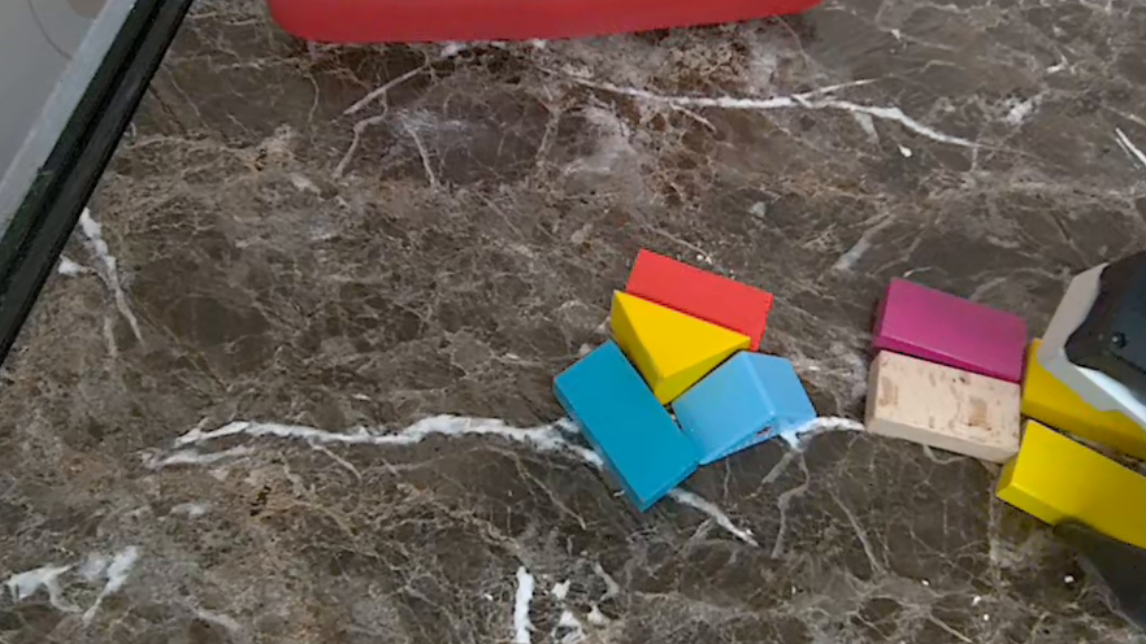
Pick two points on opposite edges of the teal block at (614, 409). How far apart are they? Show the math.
Real span ≈ 6.0 cm
Opposite edges: (578, 362), (674, 488)
Apparent span = √((674 − 578)² + (488 − 362)²) = 158 px
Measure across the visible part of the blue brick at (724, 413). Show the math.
Real span ≈ 4.9 cm
Opposite edges: (685, 433), (795, 378)
Apparent span = √((795 − 685)² + (433 − 378)²) = 123 px
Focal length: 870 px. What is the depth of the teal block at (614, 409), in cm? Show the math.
Depth = focal length × real span ÷ apparent span = 870 × 6.0 ÷ 158 = 33.0 cm
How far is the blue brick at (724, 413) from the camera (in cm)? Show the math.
Depth = focal length × real span ÷ apparent span = 870 × 4.9 ÷ 123 = 34.7 cm
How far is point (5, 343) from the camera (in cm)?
36.4
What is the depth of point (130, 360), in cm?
35.3
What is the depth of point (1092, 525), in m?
0.334
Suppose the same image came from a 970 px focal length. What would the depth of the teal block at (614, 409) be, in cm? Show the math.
Depth = focal length × real span ÷ apparent span = 970 × 6.0 ÷ 158 = 36.8 cm
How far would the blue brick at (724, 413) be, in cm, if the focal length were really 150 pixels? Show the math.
Depth = focal length × real span ÷ apparent span = 150 × 4.9 ÷ 123 = 6.0 cm
